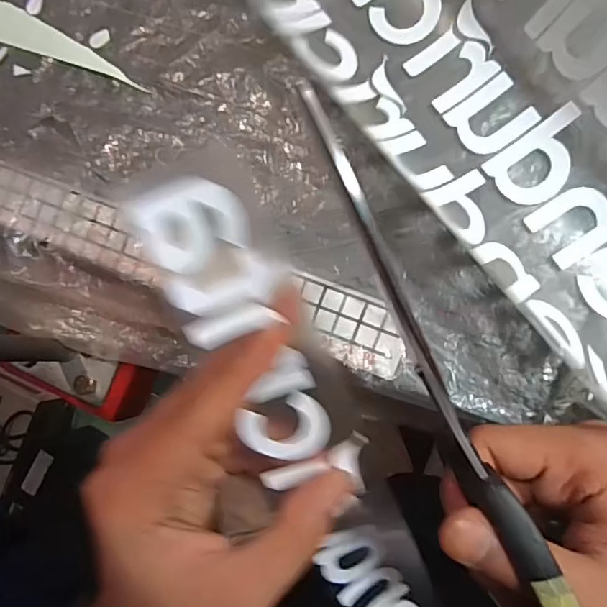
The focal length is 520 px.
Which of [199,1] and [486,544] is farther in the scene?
[199,1]

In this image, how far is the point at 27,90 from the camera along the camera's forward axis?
10.26 inches

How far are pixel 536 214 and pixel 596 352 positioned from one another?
6.2 cm

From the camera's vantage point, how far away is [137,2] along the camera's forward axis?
0.858 feet

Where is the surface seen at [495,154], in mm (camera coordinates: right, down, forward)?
(84, -65, 237)

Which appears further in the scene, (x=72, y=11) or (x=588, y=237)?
(x=72, y=11)

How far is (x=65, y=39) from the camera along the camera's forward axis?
0.859 ft

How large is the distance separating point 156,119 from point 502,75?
16.0 cm

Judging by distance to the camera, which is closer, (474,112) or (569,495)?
(569,495)

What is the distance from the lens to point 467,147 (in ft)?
0.783

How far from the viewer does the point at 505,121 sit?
238mm

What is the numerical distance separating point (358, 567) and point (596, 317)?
15.6 centimetres

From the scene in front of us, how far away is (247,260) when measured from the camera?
0.174 metres

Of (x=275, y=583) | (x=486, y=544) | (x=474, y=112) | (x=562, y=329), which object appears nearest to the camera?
(x=486, y=544)

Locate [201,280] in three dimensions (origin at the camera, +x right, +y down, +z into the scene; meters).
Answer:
(-0.035, -0.008, 0.174)

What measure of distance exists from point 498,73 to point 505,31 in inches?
0.67

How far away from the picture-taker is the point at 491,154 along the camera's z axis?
0.238 metres

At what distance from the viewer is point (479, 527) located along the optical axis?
0.170 m

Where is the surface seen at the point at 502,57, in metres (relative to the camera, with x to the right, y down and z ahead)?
(0.086, -0.107, 0.238)

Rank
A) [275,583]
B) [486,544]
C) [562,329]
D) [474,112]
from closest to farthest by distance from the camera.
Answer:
[486,544], [275,583], [562,329], [474,112]

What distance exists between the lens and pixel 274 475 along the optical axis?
0.684 ft

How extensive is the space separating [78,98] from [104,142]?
0.029 m

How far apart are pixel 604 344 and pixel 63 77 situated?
281 millimetres
